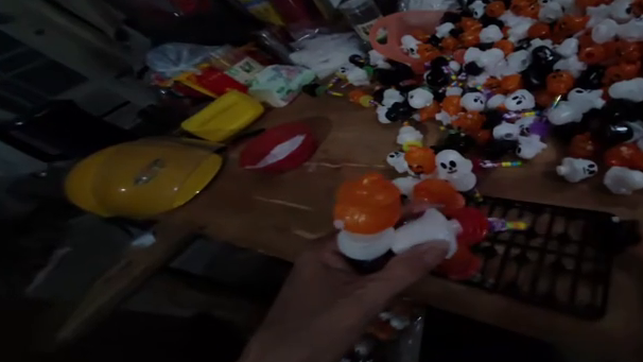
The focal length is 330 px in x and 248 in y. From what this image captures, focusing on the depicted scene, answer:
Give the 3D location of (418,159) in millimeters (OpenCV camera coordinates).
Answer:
(96, -27, 351)

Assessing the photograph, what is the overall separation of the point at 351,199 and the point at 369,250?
50 millimetres

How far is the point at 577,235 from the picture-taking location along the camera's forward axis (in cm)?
29.0

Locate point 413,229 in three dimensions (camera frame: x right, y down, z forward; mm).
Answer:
(54, 41, 210)

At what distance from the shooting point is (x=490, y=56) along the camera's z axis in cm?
41.1

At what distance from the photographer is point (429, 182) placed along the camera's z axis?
0.302m

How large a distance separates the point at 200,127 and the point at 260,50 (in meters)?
0.419

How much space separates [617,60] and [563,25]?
11.0 centimetres

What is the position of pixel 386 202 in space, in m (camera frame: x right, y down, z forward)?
(0.032, 0.015, 0.175)

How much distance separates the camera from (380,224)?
18.3 cm

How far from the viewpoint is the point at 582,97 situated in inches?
11.81

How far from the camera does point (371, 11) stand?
756 millimetres

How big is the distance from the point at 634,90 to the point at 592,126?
0.238 feet

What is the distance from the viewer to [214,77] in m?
1.067

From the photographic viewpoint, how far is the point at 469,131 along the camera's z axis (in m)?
0.430

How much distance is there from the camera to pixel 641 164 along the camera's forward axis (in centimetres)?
25.8
